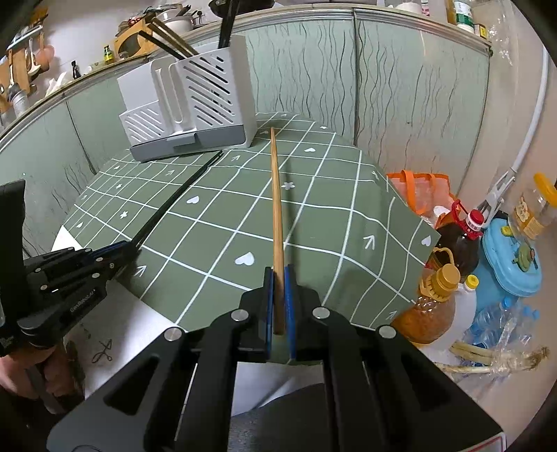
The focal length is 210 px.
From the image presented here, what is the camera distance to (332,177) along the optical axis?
0.24 m

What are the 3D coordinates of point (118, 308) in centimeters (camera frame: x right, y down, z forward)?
(-14.2, 7.8, 14.2)

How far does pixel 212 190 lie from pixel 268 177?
0.07 meters

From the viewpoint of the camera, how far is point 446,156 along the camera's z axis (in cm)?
52.2

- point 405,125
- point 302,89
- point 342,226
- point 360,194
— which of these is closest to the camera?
point 342,226

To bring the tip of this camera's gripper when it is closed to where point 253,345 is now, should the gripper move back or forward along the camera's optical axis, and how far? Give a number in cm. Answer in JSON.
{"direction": "back", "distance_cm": 6.4}

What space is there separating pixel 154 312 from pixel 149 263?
55 millimetres

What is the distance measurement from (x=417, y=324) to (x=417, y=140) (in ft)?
1.80

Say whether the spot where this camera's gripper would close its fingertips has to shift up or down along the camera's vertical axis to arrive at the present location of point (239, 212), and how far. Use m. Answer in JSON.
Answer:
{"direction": "up", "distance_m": 0.046}

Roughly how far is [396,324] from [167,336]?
0.40 meters

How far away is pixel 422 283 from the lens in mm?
293

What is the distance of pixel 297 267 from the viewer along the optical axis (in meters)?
0.16

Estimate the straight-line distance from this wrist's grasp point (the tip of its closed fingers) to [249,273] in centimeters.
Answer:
4.1

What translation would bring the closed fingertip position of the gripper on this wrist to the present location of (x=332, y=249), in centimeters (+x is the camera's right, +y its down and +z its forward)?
(4.5, -1.4, 4.0)

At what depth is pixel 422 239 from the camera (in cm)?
21.3

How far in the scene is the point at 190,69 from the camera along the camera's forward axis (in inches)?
8.94

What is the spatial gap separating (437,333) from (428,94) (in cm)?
62.3

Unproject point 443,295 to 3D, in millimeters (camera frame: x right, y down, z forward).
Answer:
(274, 120, 256)

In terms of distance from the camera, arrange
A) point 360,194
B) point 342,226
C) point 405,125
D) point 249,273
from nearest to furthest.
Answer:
1. point 249,273
2. point 342,226
3. point 360,194
4. point 405,125

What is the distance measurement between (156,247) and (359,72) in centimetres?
65.4

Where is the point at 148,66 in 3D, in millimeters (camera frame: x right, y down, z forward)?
(-210, -255, 231)

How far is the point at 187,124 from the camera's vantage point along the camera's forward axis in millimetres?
298

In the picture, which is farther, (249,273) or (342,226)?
(342,226)

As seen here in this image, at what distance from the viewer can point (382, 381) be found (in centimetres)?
4.8

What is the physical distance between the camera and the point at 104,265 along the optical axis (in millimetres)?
136

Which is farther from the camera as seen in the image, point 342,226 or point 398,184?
point 398,184

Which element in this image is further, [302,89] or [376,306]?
[302,89]
